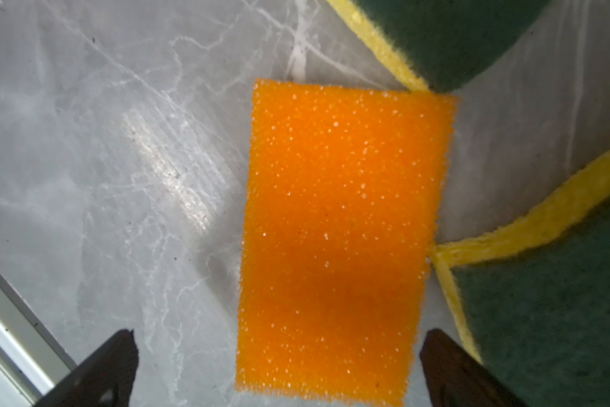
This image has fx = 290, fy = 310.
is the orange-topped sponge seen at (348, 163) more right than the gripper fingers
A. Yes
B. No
A
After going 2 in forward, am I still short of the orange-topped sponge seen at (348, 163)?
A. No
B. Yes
A
